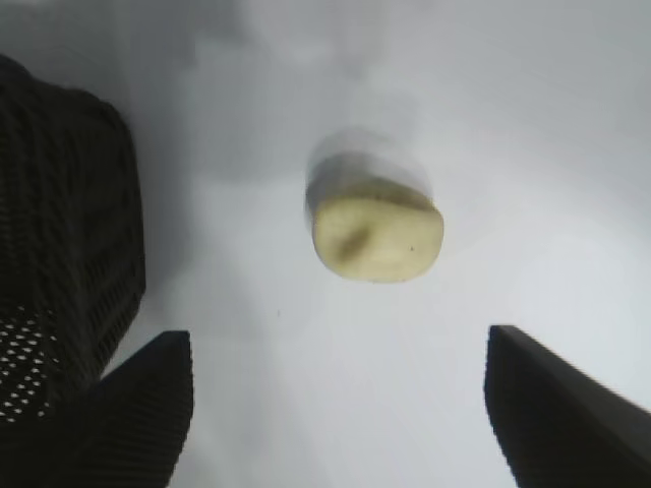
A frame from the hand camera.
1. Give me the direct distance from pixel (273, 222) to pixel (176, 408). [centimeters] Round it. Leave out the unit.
16
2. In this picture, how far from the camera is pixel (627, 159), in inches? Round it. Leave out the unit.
9
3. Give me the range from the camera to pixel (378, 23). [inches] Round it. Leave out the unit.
9
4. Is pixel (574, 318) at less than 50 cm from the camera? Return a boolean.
true
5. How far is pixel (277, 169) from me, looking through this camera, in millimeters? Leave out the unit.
256
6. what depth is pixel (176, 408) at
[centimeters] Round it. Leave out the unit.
11
